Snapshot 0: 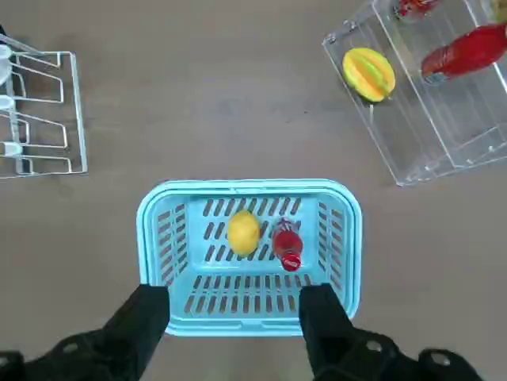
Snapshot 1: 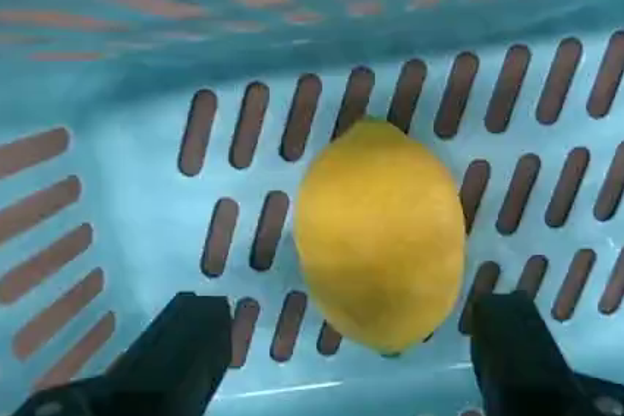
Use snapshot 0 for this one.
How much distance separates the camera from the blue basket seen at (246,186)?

43.2 cm

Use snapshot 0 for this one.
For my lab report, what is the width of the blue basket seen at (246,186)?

23.1 cm

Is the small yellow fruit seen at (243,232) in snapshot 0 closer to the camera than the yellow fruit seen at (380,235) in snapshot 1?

Nope

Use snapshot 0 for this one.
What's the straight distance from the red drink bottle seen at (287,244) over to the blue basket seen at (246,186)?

11.5 cm

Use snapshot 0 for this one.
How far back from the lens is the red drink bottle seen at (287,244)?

47.3 cm

